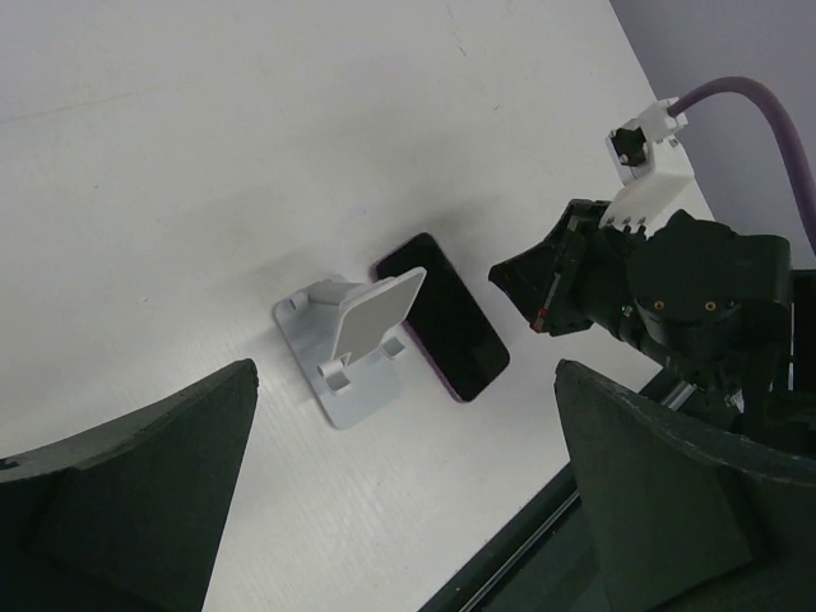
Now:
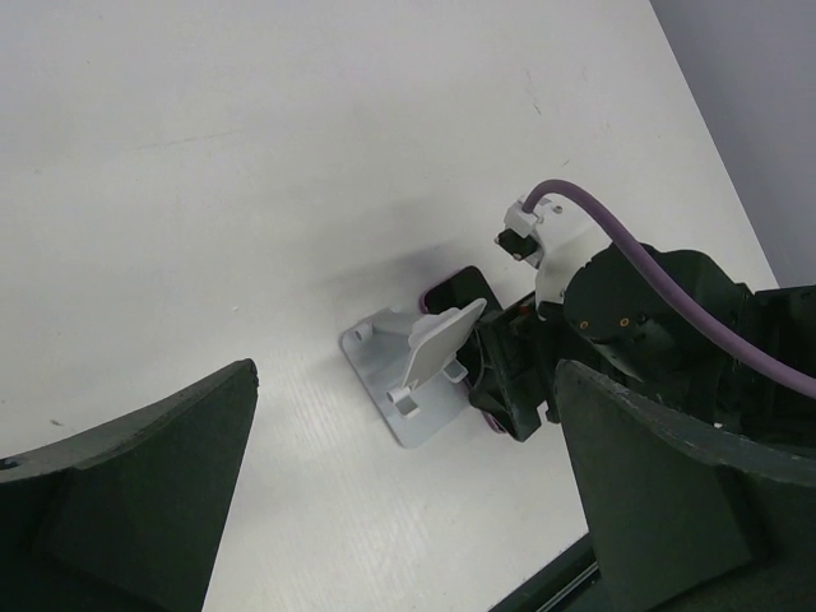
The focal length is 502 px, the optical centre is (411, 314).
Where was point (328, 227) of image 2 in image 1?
[242, 197]
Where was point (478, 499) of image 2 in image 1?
[433, 468]
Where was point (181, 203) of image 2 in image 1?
[64, 183]
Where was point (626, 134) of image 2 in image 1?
[557, 75]
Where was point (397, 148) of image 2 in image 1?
[312, 104]
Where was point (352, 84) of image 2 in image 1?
[254, 34]
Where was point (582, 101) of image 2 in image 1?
[509, 42]
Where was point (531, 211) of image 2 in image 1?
moved
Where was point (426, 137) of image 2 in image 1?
[344, 89]
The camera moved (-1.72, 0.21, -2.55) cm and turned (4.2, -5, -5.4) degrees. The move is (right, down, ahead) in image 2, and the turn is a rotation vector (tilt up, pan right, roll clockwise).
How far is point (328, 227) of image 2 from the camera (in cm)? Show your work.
In image 1: (242, 197)
Lens distortion: small
Corrected for the turn = (242, 197) rotated by (-4.2, 5, 5.4) degrees = (301, 225)
Parallax in x = 301 - 328 = -27 px
Pixels from centre = 301 - 411 = -110 px
Depth = (focal length · move right - pixels from centre · move ahead) / parallax = (502 · (-1.72) - (-110) · (-2.55)) / (-27) = (-863.44 - 280.5) / (-27) = -1143.94 / (-27) = 42.4 cm
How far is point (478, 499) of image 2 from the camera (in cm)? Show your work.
In image 1: (433, 468)
Lens distortion: small
Corrected for the turn = (433, 468) rotated by (-4.2, 5, 5.4) degrees = (461, 514)
Parallax in x = 461 - 478 = -17 px
Pixels from centre = 461 - 411 = 50 px
Depth = (focal length · move right - pixels from centre · move ahead) / parallax = (502 · (-1.72) - 50 · (-2.55)) / (-17) = (-863.44 - (-127.5)) / (-17) = -735.94 / (-17) = 43.3 cm
